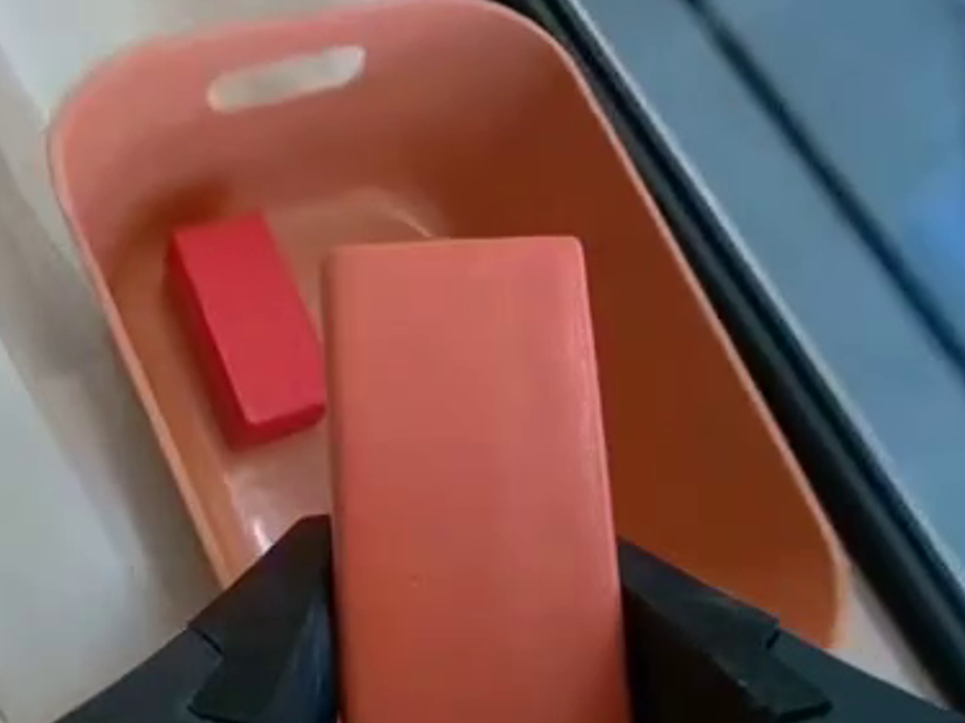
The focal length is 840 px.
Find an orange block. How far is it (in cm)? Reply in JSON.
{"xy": [474, 518], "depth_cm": 8.4}
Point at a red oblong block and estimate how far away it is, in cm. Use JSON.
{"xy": [240, 304], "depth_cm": 24.0}
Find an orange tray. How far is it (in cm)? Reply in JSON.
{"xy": [456, 145], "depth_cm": 27.0}
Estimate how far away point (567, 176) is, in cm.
26.2
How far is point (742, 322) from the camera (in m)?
0.308
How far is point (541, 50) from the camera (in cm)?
24.1
